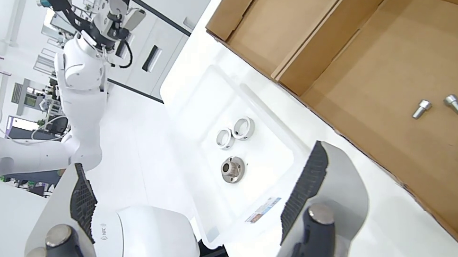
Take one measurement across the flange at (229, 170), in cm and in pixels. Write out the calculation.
Real size: about 4.9 cm
Opposite edges: (221, 172), (244, 167)
Apparent size = sqrt((244 - 221)^2 + (172 - 167)^2) = 24 px
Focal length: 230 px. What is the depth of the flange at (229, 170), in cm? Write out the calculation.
Distance from the camera = focal length * real size / apparent size = 230 * 4.9 / 24 = 47.0 cm
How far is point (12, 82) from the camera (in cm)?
561.6
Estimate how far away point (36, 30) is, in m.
5.57
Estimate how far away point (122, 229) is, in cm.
48.3
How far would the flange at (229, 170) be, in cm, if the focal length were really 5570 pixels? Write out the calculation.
Distance from the camera = focal length * real size / apparent size = 5570 * 4.9 / 24 = 1137.2 cm
